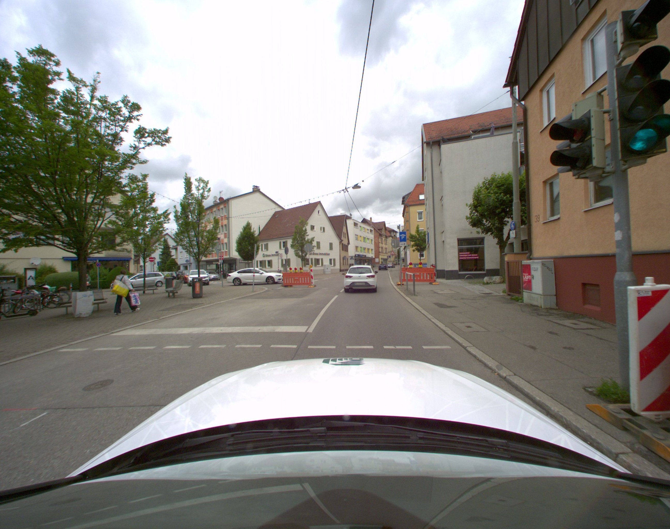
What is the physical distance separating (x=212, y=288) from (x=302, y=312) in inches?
597

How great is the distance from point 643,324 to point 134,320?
33.3 ft

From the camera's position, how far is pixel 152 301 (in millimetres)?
12318

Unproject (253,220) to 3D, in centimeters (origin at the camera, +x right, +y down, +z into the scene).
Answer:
(-1386, -680, 4019)

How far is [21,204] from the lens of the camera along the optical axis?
678cm

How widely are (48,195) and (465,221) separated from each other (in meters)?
20.9

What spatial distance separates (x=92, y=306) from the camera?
8.85 m

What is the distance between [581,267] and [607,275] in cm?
72

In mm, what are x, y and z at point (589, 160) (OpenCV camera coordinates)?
(2632, -1070, 2642)

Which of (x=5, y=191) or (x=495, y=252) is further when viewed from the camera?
(x=495, y=252)

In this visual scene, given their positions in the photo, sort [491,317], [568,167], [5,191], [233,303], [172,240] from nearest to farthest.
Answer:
[568,167] → [491,317] → [5,191] → [233,303] → [172,240]

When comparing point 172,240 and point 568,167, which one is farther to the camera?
point 172,240

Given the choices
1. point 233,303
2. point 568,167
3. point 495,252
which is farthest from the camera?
point 495,252

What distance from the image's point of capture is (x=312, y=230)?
3638 centimetres

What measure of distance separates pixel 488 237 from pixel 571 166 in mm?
17242

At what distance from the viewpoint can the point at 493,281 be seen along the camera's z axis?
14386 mm

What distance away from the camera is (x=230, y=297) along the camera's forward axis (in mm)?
12700

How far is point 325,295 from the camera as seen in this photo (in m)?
12.3

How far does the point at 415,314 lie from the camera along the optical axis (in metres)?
7.38

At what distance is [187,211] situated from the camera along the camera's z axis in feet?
47.7

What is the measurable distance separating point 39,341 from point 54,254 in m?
29.8

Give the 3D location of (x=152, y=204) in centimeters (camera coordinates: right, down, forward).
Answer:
(-849, -262, 1137)

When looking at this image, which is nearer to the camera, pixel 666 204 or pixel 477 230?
pixel 666 204
